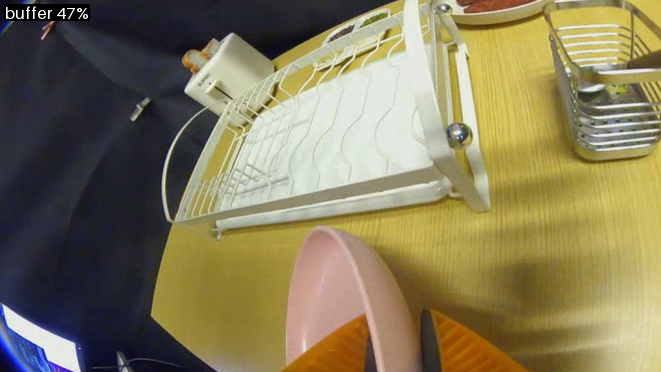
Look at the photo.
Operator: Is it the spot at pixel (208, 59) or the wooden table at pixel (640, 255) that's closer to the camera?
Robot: the wooden table at pixel (640, 255)
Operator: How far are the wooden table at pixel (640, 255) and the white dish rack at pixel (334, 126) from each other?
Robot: 35.6 cm
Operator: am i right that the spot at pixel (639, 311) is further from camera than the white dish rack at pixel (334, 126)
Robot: no
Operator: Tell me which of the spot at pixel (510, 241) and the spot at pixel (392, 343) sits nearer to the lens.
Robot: the spot at pixel (392, 343)
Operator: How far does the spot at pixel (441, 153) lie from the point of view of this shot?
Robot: 14.6 cm
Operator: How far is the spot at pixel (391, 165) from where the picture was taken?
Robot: 28.7 cm
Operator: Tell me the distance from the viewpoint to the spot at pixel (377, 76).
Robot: 38.1 cm
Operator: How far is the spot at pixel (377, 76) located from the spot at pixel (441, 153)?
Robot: 27.8 cm
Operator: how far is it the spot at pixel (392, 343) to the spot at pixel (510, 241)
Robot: 13.9 cm
